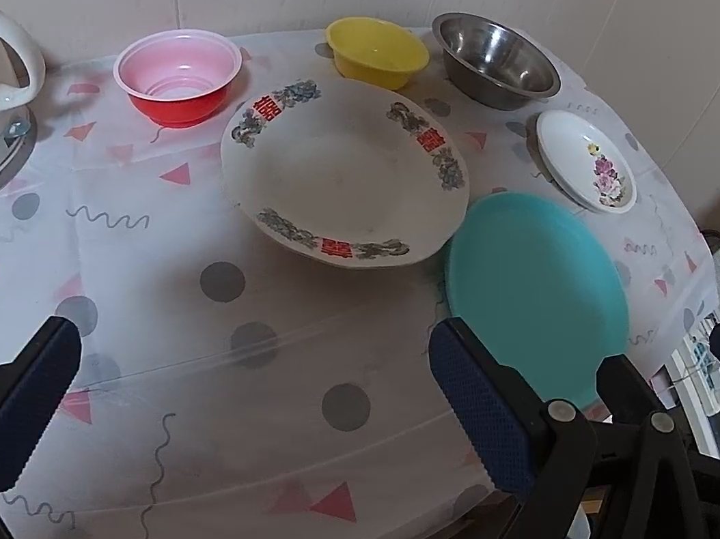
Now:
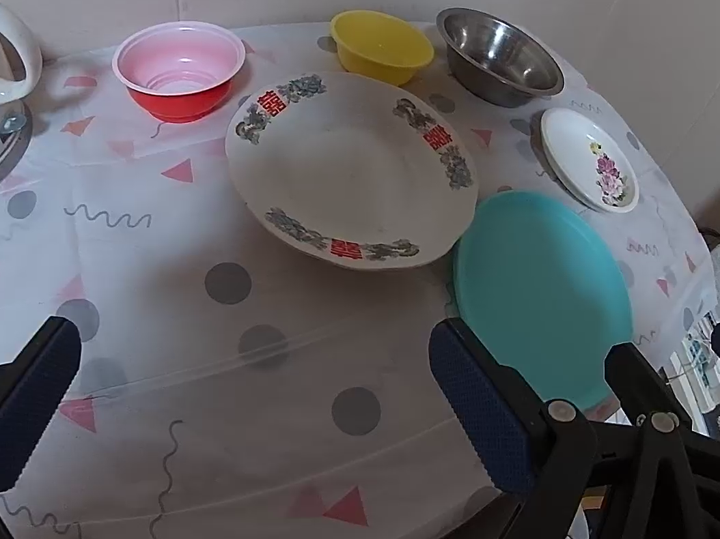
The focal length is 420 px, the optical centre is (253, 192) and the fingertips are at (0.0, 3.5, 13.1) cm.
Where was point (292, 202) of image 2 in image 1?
[283, 203]
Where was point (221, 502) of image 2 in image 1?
[211, 494]
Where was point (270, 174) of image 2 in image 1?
[263, 176]
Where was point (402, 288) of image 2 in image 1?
[391, 287]
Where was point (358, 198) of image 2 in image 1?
[349, 199]
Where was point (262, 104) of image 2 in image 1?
[258, 109]
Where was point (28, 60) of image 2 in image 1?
[31, 67]
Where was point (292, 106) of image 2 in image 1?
[287, 110]
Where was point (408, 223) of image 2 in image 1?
[398, 223]
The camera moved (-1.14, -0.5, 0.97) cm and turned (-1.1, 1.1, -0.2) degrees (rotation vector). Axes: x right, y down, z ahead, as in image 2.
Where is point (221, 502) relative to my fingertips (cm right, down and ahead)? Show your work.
In image 1: (211, 494)
Lens distortion: too large to triangulate
Estimated depth ~ 19.6 cm
Right of the camera ~ -1.9 cm
Down from the camera ~ 18.1 cm
From the fingertips = (right, down, depth) - fingertips = (-1.9, 18.1, 19.6) - (0.0, 3.5, 13.1) = (-1.9, 14.6, 6.5) cm
Between the fingers? no
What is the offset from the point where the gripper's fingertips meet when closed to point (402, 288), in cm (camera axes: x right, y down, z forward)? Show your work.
In image 1: (391, 287)
Lens distortion: small
Corrected for the turn = (391, 287) rotated by (1.1, -1.1, 0.2) degrees = (381, 278)
Disparity in x = 381 - 402 = -21 px
Pixels from centre = 381 - 253 = 128 px
Depth = (focal length * move right - pixels from centre * move ahead) / disparity = (420 * (-1.14) - 128 * 0.97) / (-21) = (-478.8 - 124.16) / (-21) = -602.96 / (-21) = 28.7 cm
Right of the camera ~ 10.8 cm
Down from the camera ~ 7.0 cm
From the fingertips = (right, down, depth) - fingertips = (10.8, 7.0, 28.7) - (0.0, 3.5, 13.1) = (10.8, 3.5, 15.6) cm
Between the fingers? no
